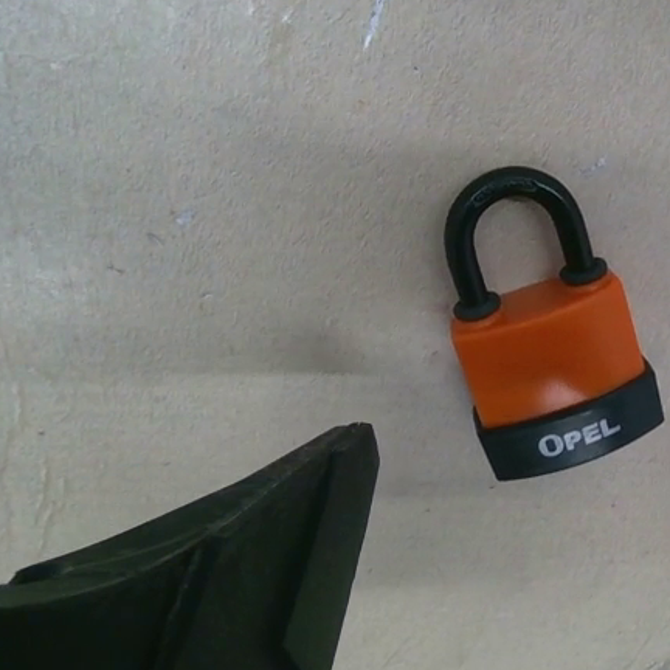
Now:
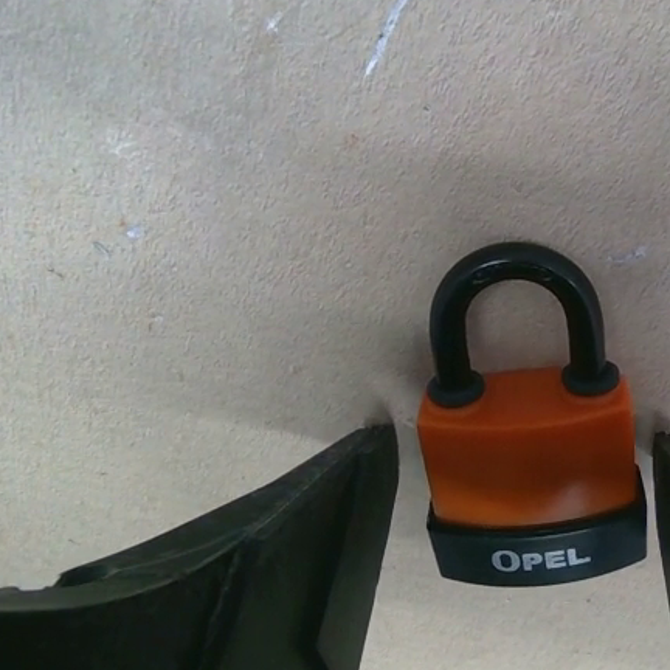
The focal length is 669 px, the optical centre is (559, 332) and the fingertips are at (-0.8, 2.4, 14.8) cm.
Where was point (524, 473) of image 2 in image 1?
[546, 362]
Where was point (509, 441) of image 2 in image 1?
[531, 334]
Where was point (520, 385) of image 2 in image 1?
[528, 293]
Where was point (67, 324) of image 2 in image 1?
[127, 318]
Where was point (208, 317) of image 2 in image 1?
[252, 287]
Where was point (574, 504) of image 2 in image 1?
[594, 381]
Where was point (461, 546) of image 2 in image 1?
[507, 444]
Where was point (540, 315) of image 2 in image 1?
[532, 233]
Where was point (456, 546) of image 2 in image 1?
[503, 445]
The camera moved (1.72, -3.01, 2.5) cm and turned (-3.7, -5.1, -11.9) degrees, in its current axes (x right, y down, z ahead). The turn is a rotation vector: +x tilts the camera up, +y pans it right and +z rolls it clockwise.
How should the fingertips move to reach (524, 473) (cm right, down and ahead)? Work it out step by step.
Match in image 1: (546, 362)
Lens distortion: small
With the camera's turn undone = (546, 362) rotated by (3.7, 5.1, 11.9) degrees = (604, 322)
Shift in y = 322 - 473 = -151 px
Pixels from centre = 322 - 332 = -10 px
Depth = (focal length × move down - pixels from centre × move ahead) / shift = (669 × (-3.01) - (-10) × 2.5) / (-151) = (-2013.69 - (-25)) / (-151) = -1988.69 / (-151) = 13.2 cm
Right of the camera = (x - centre x) × depth / focal length = (524 - 559) × 13.2 / 669 = -0.7 cm
Down from the camera = (y - centre y) × depth / focal length = (473 - 332) × 13.2 / 669 = 2.8 cm
From the fingertips = (right, down, depth) - fingertips = (-0.7, 2.8, 13.2) - (-0.8, 2.4, 14.8) = (0.1, 0.4, -1.6) cm
Between the fingers? maybe
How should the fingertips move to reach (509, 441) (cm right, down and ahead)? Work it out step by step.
Match in image 1: (531, 334)
Lens distortion: small
With the camera's turn undone = (531, 334) rotated by (3.7, 5.1, 11.9) degrees = (595, 291)
Shift in y = 291 - 441 = -150 px
Pixels from centre = 291 - 332 = -41 px
Depth = (focal length × move down - pixels from centre × move ahead) / shift = (669 × (-3.01) - (-41) × 2.5) / (-150) = (-2013.69 - (-102.5)) / (-150) = -1911.19 / (-150) = 12.7 cm
Right of the camera = (x - centre x) × depth / focal length = (509 - 559) × 12.7 / 669 = -0.9 cm
Down from the camera = (y - centre y) × depth / focal length = (441 - 332) × 12.7 / 669 = 2.1 cm
From the fingertips = (right, down, depth) - fingertips = (-0.9, 2.1, 12.7) - (-0.8, 2.4, 14.8) = (-0.1, -0.3, -2.1) cm
Between the fingers? no
